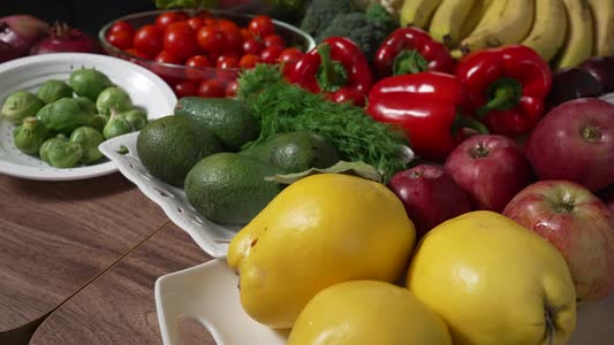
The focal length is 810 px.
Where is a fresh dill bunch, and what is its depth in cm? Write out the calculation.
Location: (320, 120)
Endpoints: (239, 83), (406, 159)
Size in the image = sqrt((406 - 239)^2 + (159 - 83)^2) = 183 px
Real size ≈ 13.9 cm
Depth = focal length * real size / size in the image = 810 * 13.9 / 183 = 61.5 cm
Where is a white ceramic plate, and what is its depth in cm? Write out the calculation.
Location: (168, 198)
Endpoints: (106, 140), (226, 251)
Size in the image = sqrt((226 - 106)^2 + (251 - 140)^2) = 163 px
Real size ≈ 10.8 cm
Depth = focal length * real size / size in the image = 810 * 10.8 / 163 = 53.7 cm
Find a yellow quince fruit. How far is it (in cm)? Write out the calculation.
Location: (319, 243)
Endpoints: (241, 280), (402, 206)
Size in the image = sqrt((402 - 241)^2 + (280 - 206)^2) = 177 px
Real size ≈ 9.2 cm
Depth = focal length * real size / size in the image = 810 * 9.2 / 177 = 42.1 cm
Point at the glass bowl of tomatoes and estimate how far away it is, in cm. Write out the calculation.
Location: (203, 46)
Endpoints: (101, 44), (311, 48)
Size in the image = sqrt((311 - 101)^2 + (48 - 44)^2) = 210 px
Real size ≈ 21.9 cm
Depth = focal length * real size / size in the image = 810 * 21.9 / 210 = 84.5 cm
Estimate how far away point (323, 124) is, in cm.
60.3
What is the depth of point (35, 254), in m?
0.538
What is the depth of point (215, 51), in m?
0.856
